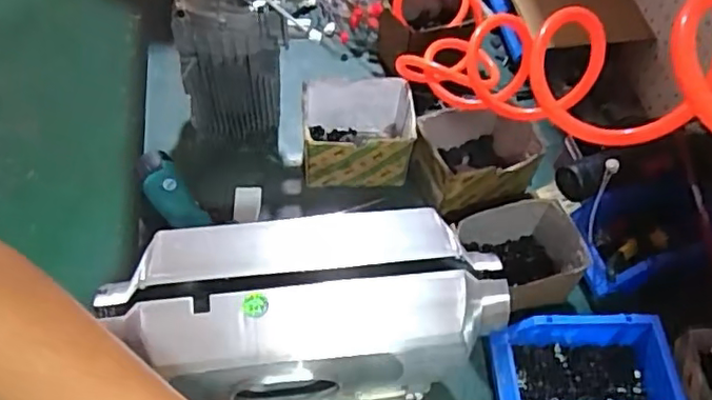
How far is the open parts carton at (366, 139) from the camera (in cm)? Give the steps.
Edges: (303, 132), (416, 132)
Real size ≈ 15.4 cm
Size in the image = 416 - 303 = 113 px
Focal length ≈ 640 px
Depth = focal length × real size / size in the image = 640 × 15.4 / 113 = 87.2 cm
